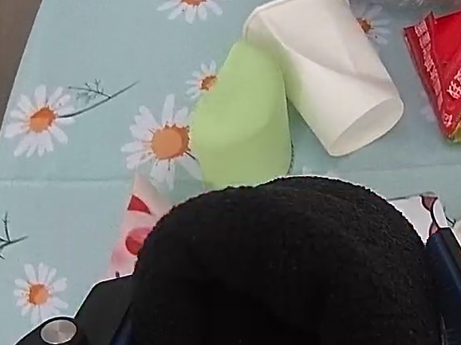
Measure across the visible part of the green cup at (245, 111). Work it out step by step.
True size ≈ 4.8 cm
Edges: (191, 118), (288, 107)
Apparent size = √((288 - 191)² + (118 - 107)²) = 98 px
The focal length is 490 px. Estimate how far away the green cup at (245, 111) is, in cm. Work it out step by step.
Depth = focal length · true size / apparent size = 490 · 4.8 / 98 = 24.0 cm
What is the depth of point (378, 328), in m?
0.07
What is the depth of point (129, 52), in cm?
35.9
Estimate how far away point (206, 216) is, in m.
0.08
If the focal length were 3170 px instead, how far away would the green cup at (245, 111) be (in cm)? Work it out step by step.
Depth = focal length · true size / apparent size = 3170 · 4.8 / 98 = 155.3 cm
